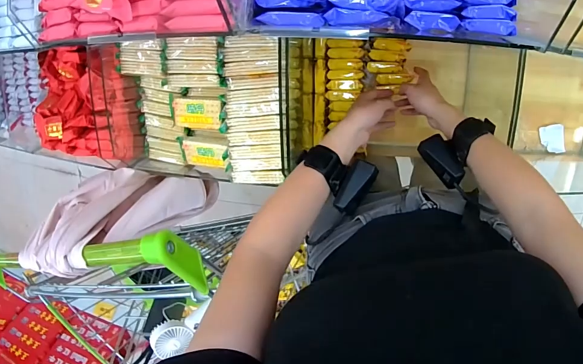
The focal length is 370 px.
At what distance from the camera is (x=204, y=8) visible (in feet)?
1.077

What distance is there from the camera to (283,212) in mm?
403

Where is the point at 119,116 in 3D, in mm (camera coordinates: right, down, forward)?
(-317, -104, 619)

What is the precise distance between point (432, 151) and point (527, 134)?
0.353 metres

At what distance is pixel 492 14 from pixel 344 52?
28.9 cm

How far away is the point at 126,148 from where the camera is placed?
652 millimetres

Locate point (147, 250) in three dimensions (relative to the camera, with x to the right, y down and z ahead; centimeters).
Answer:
(-14.9, 7.4, 35.9)

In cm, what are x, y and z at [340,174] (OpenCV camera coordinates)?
(6.1, -1.0, 46.4)

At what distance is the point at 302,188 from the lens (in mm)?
434

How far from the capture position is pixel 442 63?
599mm

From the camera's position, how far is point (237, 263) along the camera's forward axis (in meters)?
0.369

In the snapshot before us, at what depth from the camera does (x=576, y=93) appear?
1.849 ft

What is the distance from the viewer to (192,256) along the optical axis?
1.289 ft

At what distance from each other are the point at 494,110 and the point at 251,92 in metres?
0.438

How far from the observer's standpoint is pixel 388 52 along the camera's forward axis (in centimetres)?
57.2

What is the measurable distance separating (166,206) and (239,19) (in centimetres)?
33.8

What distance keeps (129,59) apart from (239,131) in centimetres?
21.7

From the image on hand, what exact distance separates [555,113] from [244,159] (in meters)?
0.603
